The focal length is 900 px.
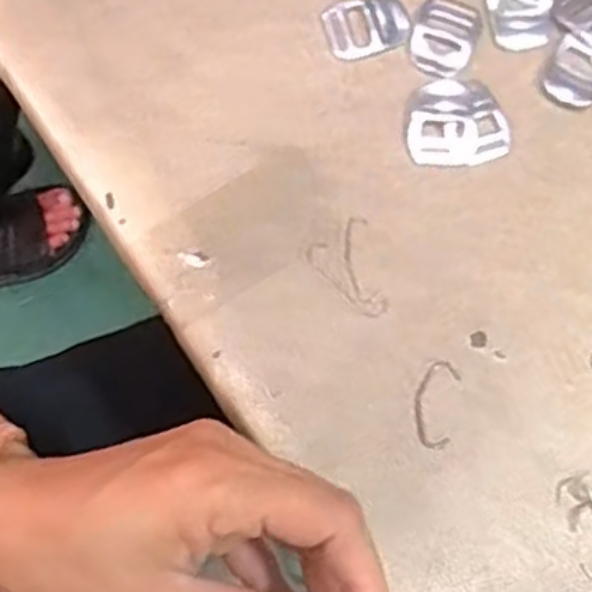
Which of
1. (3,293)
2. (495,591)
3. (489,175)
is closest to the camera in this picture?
(495,591)

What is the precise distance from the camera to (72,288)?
1.205 metres

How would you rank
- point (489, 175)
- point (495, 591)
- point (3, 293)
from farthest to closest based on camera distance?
point (3, 293)
point (489, 175)
point (495, 591)

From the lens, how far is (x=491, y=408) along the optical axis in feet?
1.302

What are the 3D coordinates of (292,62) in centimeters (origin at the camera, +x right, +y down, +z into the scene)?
(-0.2, -10.8, 42.7)

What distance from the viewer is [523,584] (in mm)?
382

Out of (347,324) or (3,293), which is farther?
(3,293)

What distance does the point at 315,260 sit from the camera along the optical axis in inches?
15.93

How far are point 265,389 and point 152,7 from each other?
0.616ft

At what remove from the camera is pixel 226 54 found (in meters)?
0.426

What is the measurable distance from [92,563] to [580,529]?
0.745 ft

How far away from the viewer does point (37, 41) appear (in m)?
0.413

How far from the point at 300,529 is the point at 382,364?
0.157 metres

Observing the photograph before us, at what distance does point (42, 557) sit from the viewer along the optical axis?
0.250m

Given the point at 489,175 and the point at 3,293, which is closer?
the point at 489,175

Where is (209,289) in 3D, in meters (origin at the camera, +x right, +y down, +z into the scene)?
(-0.038, -0.003, 0.393)

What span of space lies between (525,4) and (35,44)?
0.755ft

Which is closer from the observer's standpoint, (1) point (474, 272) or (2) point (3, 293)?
(1) point (474, 272)

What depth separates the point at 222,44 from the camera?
427 millimetres

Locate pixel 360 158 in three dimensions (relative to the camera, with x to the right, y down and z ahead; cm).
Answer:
(2.9, -6.3, 41.9)

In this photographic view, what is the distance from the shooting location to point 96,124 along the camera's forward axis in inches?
16.15

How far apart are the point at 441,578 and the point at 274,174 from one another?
19.1cm

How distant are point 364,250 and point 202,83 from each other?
10.8 centimetres
